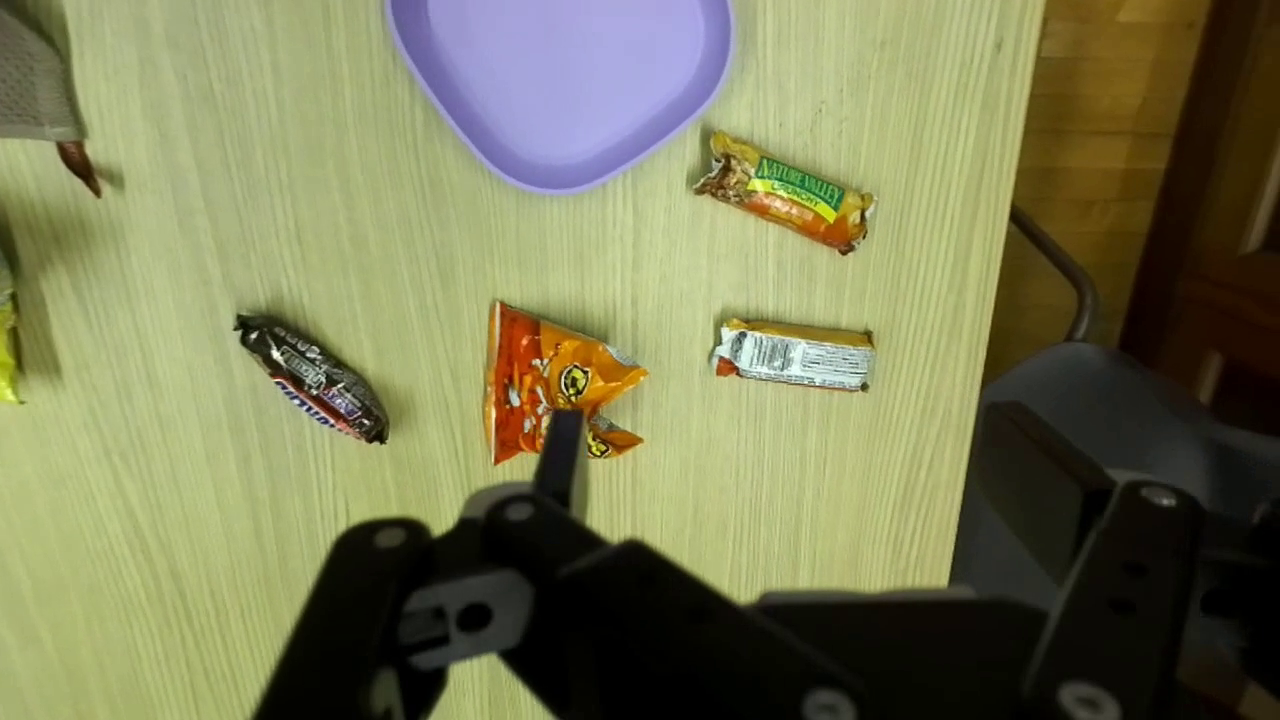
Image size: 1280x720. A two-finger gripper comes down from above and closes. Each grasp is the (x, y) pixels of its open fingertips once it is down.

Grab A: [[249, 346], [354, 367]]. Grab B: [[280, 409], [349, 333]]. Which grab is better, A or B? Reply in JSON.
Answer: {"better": "B", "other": "slips"}

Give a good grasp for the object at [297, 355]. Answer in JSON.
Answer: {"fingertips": [[284, 411], [349, 334]]}

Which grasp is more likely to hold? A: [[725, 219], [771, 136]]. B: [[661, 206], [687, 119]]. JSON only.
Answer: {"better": "A", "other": "misses"}

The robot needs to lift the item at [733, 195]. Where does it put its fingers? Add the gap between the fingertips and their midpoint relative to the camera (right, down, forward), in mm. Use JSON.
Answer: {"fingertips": [[763, 233], [800, 151]], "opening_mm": 60, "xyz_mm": [93, -110, 505]}

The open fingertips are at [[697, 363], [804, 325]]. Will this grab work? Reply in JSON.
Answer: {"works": false, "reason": "finger_hits_object"}

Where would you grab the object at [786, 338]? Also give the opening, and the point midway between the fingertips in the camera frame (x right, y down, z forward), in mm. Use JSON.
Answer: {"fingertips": [[783, 386], [801, 312]], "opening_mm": 60, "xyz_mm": [110, -1, 550]}

